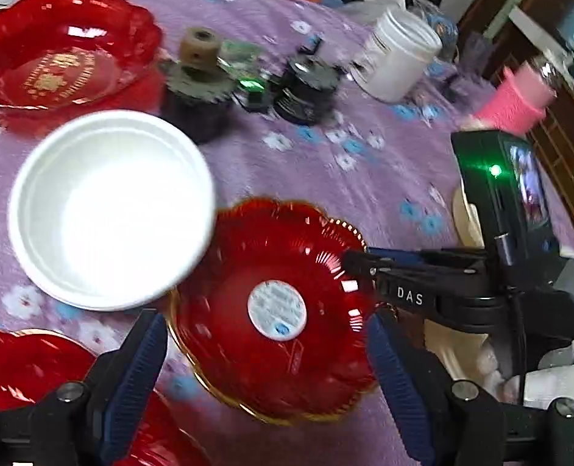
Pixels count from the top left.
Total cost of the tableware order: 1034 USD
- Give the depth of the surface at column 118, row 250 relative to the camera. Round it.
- 9 inches
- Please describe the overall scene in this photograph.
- Several shiny red dishes and a white bowl rest on a purple floral cloth. Dark gripper fingers enter from the lower edge, and a black device with a small green light stands at the right. Small dark objects, a white container and a pink-topped item are visible toward the back.
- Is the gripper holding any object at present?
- The gripper's fingers are apart and do not appear to be holding anything.
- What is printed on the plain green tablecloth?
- The cloth is purple, with a floral pattern.
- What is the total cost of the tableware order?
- The total cost of the tableware order is 1034 USD.
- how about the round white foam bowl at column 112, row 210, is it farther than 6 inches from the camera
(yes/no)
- yes
